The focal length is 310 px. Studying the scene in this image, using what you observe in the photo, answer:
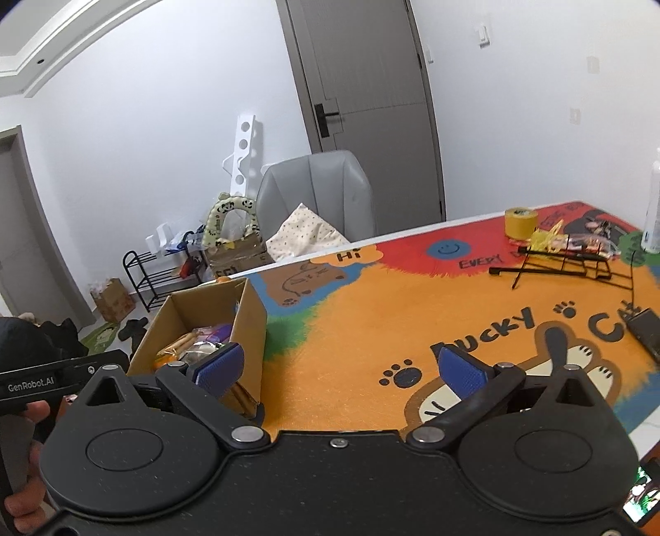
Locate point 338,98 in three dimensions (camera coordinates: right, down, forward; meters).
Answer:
(-0.005, -1.137, 1.788)

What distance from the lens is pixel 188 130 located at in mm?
1770

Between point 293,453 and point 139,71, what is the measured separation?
97.96 inches

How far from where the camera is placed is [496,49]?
35.72 inches

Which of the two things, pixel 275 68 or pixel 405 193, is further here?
pixel 405 193

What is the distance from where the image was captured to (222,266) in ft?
6.251

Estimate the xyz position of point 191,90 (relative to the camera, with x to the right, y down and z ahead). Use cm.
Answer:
(-99.3, -122.3, 163.9)

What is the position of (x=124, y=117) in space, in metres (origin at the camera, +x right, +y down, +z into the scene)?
(-1.564, -1.133, 1.631)

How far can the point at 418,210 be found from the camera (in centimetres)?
220.5

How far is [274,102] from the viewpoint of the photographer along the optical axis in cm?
176.1

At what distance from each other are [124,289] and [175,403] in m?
2.835

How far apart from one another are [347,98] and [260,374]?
190.4 cm

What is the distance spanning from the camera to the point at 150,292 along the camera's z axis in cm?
229.5

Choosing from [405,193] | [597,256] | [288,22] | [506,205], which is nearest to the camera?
[597,256]

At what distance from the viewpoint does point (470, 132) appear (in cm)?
144.9

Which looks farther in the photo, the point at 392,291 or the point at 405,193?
the point at 405,193

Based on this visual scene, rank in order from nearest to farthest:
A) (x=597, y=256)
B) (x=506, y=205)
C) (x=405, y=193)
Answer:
(x=597, y=256) → (x=506, y=205) → (x=405, y=193)

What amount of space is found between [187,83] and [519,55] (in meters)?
1.945

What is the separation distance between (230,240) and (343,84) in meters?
1.251

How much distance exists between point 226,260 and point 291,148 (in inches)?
33.62

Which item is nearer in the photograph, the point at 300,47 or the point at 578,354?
the point at 578,354

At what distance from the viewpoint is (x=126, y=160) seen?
178.6 centimetres

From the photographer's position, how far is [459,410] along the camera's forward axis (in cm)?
6.6
